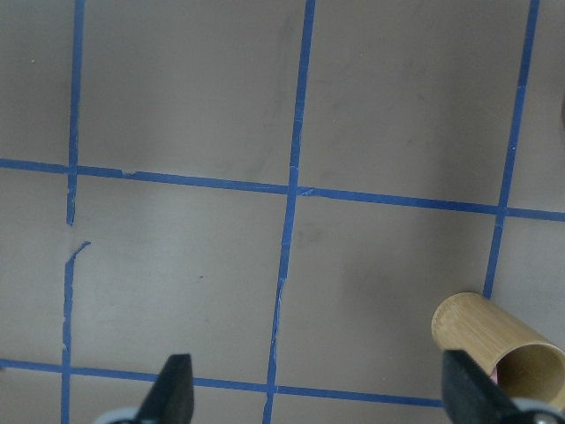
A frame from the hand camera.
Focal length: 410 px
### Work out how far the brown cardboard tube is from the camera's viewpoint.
The camera is 16.1 inches from the brown cardboard tube.

